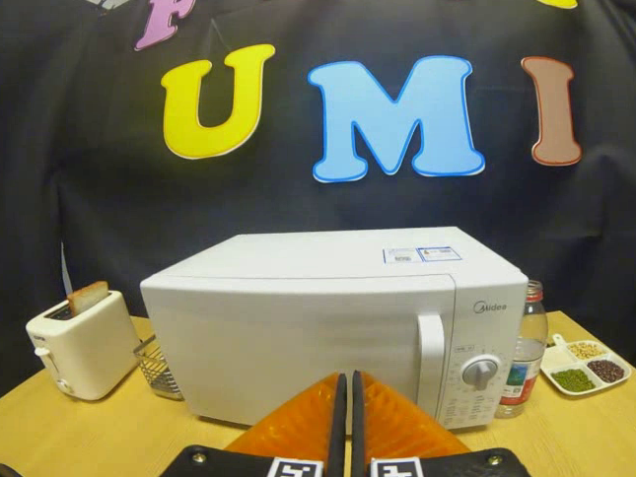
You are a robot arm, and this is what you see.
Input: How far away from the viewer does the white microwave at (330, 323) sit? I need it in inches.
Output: 10.8 inches
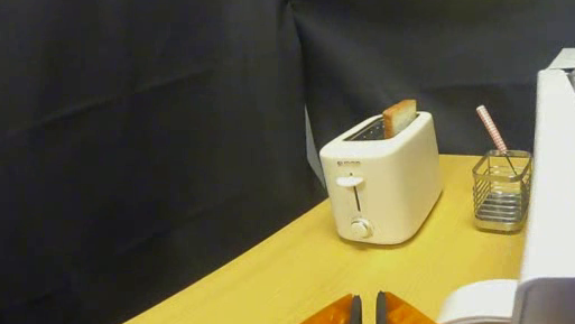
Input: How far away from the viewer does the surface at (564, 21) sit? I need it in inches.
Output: 20.1 inches
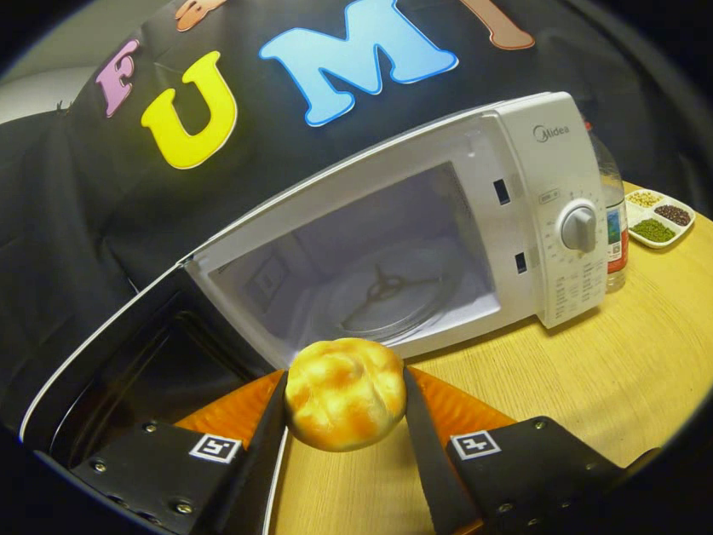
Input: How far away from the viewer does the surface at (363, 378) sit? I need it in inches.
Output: 4.8 inches
